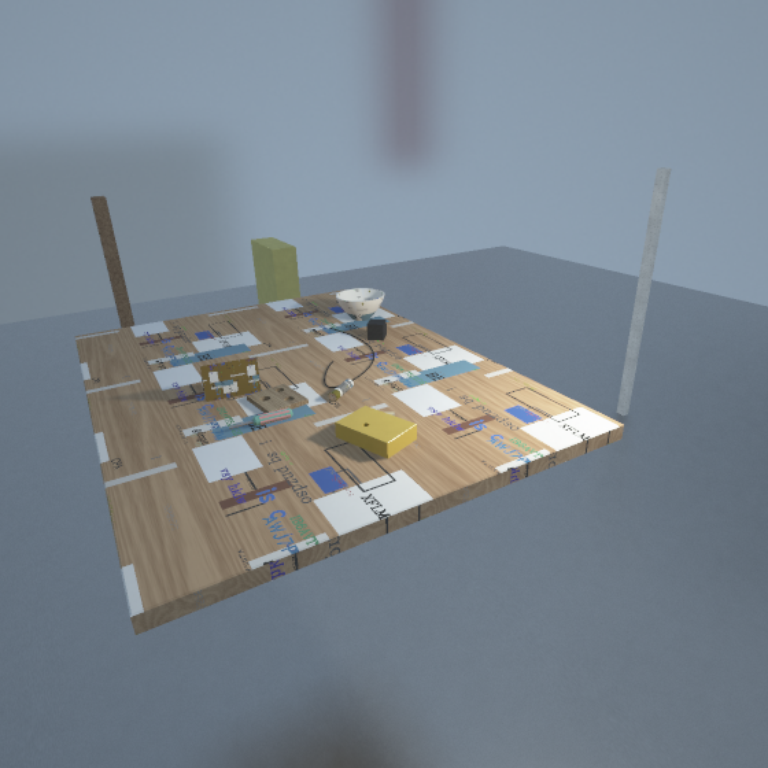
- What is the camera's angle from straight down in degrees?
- around 65 deg
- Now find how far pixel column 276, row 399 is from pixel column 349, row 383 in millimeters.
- around 137 mm
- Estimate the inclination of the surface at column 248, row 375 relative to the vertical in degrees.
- around 0 deg
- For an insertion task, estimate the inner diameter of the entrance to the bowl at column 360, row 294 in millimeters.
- around 118 mm
